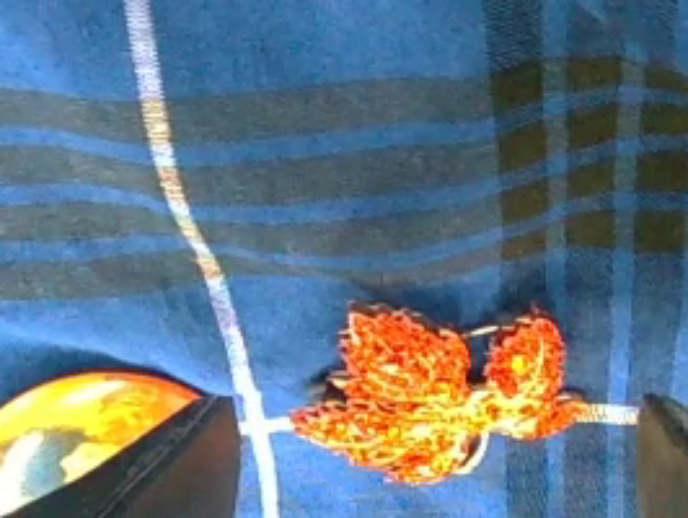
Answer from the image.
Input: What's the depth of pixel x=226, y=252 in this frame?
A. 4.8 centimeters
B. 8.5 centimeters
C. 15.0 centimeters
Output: C.
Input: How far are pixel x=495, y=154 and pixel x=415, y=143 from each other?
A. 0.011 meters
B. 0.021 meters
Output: A.
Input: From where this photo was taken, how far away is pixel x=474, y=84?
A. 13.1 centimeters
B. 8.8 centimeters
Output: A.
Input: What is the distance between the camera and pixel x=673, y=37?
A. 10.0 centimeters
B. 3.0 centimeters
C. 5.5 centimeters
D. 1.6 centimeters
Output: A.
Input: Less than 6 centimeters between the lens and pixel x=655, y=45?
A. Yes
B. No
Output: B.
